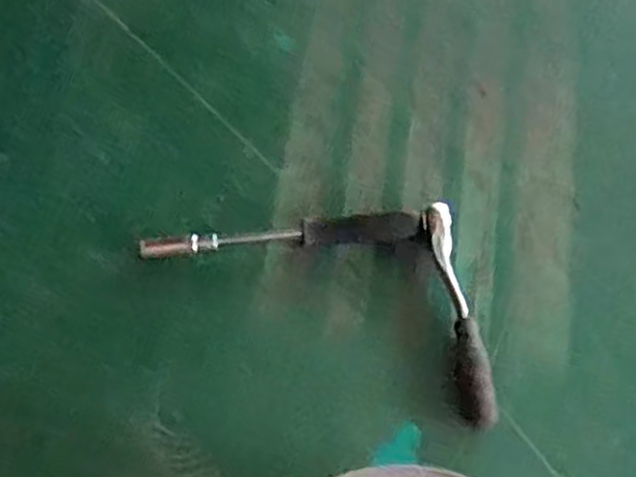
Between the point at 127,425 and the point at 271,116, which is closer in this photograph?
the point at 127,425

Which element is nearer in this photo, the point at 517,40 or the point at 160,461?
the point at 160,461

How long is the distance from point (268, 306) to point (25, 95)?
0.253 metres

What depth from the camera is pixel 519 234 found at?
1.707 ft

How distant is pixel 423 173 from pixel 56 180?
264 millimetres

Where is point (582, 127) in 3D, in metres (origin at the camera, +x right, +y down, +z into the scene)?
(0.193, -0.081, 0.546)

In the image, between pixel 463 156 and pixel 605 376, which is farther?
pixel 463 156

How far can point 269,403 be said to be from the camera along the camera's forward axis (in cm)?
49.4

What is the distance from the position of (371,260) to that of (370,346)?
0.195 ft

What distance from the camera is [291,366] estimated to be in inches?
19.78

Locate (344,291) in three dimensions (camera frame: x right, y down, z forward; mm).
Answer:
(18, 36, 516)

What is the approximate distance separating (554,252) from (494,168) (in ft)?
0.243

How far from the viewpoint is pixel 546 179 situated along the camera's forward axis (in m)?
0.534

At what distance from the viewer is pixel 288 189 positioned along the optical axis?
1.779ft

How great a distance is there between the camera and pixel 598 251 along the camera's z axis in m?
0.513

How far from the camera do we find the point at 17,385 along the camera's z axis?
1.658 ft

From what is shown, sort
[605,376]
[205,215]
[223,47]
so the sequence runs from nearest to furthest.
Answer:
[605,376], [205,215], [223,47]

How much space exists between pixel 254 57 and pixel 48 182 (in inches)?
7.02

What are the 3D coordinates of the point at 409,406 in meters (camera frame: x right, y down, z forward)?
(0.058, 0.107, 0.482)

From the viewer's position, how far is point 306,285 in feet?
1.700

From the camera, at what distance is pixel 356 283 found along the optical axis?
516 mm

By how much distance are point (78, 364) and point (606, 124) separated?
0.405m

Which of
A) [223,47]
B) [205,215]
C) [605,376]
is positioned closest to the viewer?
[605,376]
